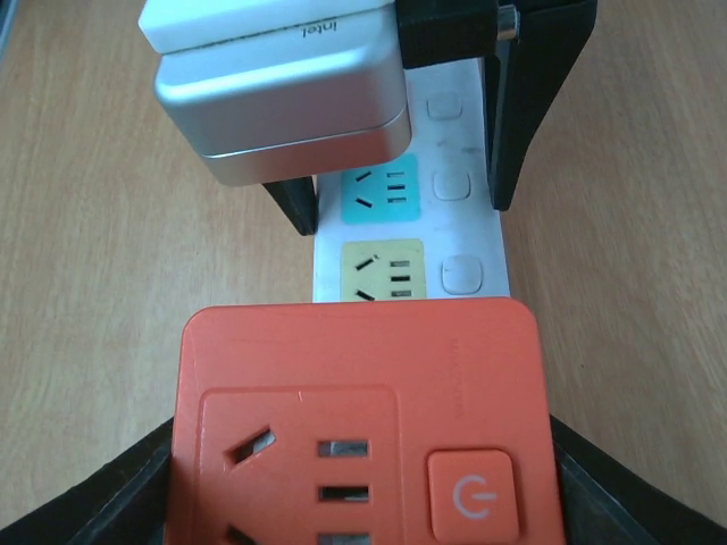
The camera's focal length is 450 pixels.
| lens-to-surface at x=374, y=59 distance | 6.8 centimetres |
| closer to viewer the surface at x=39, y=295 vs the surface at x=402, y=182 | The surface at x=402, y=182 |
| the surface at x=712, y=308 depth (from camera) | 18.8 centimetres |
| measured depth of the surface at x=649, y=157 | 21.6 centimetres |
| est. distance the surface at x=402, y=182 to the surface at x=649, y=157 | 12.6 centimetres |
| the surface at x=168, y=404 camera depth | 20.3 centimetres |
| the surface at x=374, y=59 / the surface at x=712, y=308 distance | 19.7 centimetres |
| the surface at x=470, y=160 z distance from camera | 19.4 centimetres |
